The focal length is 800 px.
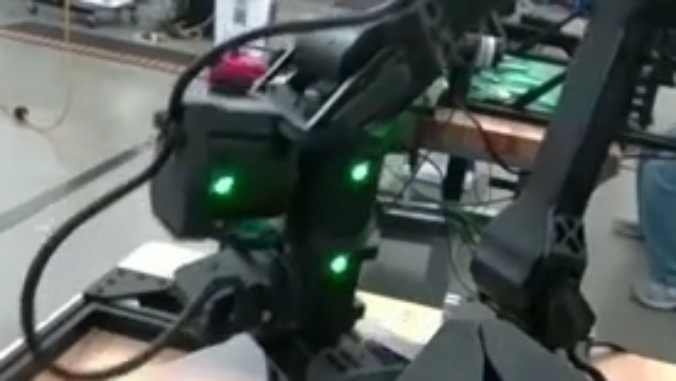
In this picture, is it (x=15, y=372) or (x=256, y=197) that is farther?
(x=15, y=372)

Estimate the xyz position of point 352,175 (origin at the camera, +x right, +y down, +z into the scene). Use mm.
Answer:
(9, -8, 454)

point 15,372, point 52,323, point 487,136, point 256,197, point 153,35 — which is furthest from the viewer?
point 153,35

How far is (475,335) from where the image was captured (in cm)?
9.7

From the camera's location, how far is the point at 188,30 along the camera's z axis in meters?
5.765

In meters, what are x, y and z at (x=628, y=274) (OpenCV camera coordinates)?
(1.139, 0.328, 3.023)

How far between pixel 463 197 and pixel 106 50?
10.872ft

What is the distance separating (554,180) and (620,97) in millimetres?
77

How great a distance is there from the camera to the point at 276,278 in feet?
1.516

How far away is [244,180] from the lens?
0.432 metres

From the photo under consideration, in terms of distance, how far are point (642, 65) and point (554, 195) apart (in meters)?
0.114

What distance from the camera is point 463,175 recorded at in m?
2.886

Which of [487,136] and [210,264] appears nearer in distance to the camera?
[210,264]

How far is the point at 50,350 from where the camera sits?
65.4 centimetres

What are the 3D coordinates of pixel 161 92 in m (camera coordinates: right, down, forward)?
(-1.034, -0.577, 4.854)

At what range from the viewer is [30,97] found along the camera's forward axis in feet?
14.285

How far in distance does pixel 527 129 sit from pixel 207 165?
4.407 feet

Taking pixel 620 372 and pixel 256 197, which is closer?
pixel 256 197

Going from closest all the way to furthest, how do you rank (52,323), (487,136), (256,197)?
(256,197), (52,323), (487,136)

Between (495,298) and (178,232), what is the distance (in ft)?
0.919

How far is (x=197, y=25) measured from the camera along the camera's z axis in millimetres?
5741

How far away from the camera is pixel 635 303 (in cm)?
277.6
